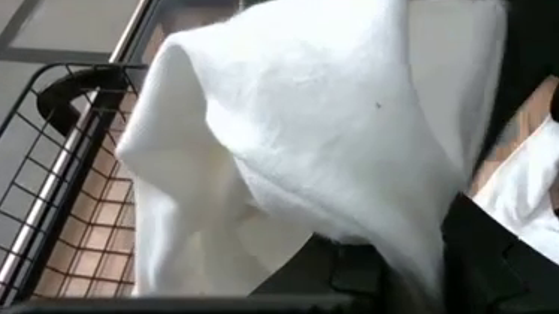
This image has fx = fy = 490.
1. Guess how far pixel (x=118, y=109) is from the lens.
59.6 centimetres
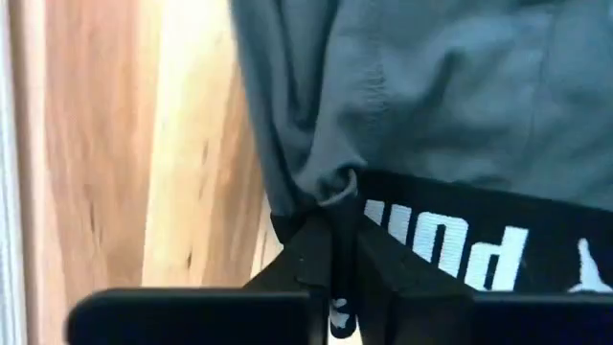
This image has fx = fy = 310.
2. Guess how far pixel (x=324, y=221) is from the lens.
9.3 centimetres
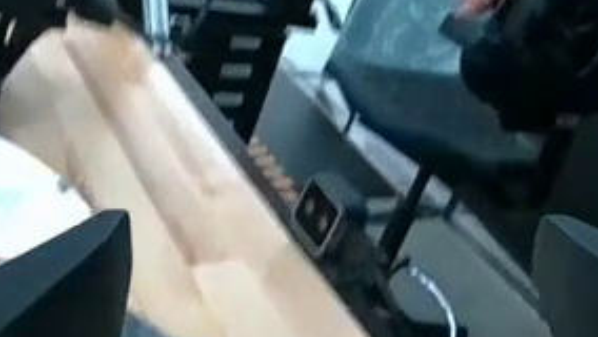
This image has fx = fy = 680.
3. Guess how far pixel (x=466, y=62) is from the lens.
113.8 centimetres
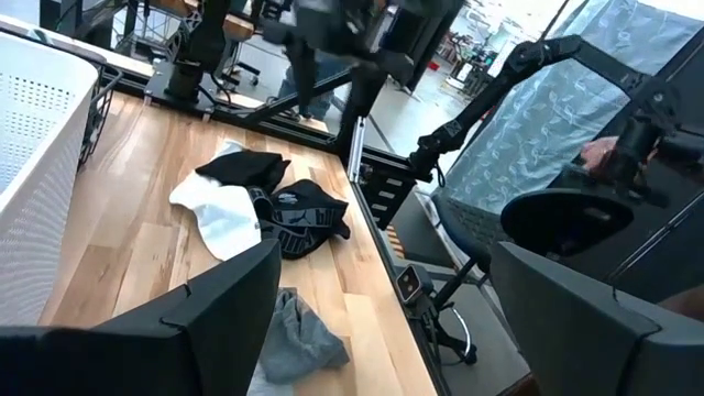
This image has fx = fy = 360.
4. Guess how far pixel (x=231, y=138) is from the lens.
72.6 centimetres
